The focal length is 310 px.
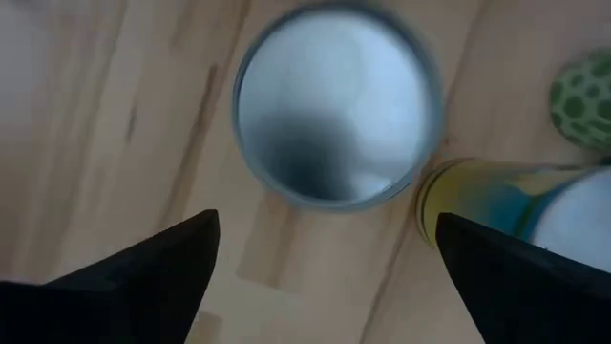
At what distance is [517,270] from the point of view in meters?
0.073

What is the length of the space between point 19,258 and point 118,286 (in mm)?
211

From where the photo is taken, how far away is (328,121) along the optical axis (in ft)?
0.324

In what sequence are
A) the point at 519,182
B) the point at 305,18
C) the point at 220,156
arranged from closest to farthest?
the point at 305,18
the point at 519,182
the point at 220,156

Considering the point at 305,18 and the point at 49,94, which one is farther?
the point at 49,94

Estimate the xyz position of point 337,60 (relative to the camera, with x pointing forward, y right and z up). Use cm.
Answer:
(9.6, 0.9, 3.6)

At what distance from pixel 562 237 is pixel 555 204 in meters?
0.012

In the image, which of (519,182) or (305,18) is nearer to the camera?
(305,18)

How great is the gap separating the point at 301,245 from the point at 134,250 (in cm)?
13.8

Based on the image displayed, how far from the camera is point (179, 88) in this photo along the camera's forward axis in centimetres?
19.1

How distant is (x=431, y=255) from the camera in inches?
8.04

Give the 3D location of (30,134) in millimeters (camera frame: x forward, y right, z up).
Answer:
(192, -174, 25)

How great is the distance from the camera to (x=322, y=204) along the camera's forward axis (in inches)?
3.99

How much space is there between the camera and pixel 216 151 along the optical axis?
195mm

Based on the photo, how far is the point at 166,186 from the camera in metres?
0.196

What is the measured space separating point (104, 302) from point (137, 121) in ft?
0.549

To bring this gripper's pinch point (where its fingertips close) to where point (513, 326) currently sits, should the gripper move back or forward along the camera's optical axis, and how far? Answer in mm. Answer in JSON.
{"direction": "back", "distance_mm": 35}

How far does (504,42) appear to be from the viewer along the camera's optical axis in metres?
0.193

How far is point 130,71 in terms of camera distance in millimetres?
190

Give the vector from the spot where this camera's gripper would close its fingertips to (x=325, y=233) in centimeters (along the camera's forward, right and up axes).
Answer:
(9.1, 0.1, -1.9)

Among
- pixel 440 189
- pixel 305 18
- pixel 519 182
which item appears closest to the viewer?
pixel 305 18

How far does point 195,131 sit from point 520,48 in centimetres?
21.2

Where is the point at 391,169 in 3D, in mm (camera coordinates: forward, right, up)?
(101, 28, 2)

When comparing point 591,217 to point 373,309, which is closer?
point 591,217

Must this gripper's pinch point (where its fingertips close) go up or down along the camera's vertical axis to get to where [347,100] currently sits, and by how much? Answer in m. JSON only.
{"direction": "up", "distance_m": 0.043}

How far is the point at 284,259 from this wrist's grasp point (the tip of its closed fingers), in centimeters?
10.2

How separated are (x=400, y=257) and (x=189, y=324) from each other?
15.3 centimetres
